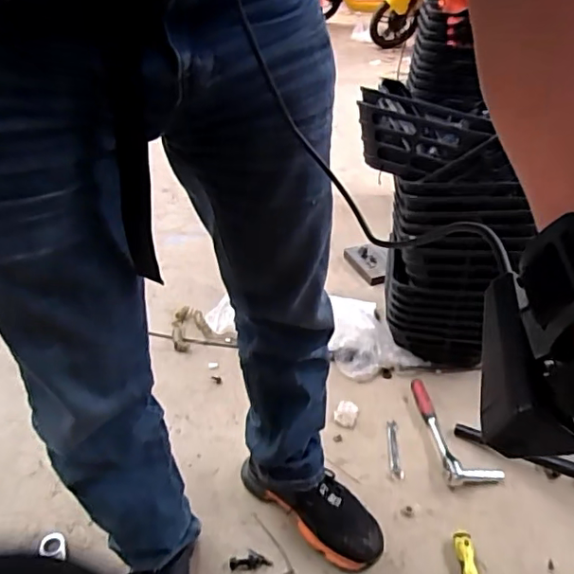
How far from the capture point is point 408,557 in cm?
86.8

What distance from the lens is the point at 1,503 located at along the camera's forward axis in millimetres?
903

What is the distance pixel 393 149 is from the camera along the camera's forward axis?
1.02 meters

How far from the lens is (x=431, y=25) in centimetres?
146.0

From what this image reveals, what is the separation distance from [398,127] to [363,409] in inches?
22.60

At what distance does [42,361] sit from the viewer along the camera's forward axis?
1.558 ft

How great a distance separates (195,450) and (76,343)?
607 millimetres

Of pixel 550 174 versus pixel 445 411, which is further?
pixel 445 411

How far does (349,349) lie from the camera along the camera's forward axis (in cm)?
120.6

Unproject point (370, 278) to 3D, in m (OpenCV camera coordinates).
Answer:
(0.226, -0.022, 1.461)

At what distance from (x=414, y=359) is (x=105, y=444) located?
80.4 centimetres

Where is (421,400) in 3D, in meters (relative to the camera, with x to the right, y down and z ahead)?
(0.276, 0.234, 1.120)

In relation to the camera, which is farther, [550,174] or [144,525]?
[144,525]

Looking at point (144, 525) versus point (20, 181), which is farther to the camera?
point (144, 525)

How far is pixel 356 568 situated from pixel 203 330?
63.3cm

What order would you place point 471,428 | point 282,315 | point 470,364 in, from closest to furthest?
point 282,315 < point 471,428 < point 470,364

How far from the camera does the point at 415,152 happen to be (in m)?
1.01

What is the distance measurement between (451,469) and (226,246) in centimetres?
63.3

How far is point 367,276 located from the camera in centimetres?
146.3

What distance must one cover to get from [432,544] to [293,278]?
0.56 metres

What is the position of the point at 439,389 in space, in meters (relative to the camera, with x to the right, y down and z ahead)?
(0.318, 0.213, 1.128)

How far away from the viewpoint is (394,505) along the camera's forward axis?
943mm

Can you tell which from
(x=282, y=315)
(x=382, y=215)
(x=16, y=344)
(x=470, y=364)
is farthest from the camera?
(x=382, y=215)
